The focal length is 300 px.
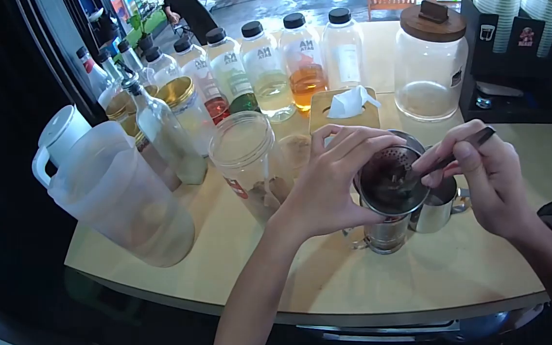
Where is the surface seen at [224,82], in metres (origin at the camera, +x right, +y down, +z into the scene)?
(-0.125, -0.207, 0.671)

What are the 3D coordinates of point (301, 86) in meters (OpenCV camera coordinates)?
(0.054, -0.192, 0.650)

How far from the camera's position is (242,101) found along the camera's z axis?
693mm

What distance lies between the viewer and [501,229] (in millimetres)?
189

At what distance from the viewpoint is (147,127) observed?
1.721 feet

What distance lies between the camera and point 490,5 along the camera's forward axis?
36.4 centimetres

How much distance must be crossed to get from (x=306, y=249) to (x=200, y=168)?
29.4cm

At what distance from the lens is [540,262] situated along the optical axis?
0.19 metres

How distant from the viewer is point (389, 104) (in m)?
0.62

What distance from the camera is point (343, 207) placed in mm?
284

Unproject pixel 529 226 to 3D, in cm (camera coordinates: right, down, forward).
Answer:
(20.6, 4.9, 17.8)

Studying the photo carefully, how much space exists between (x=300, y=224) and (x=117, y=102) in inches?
24.59

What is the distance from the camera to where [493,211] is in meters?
0.19

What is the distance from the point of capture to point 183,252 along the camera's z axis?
53.9cm
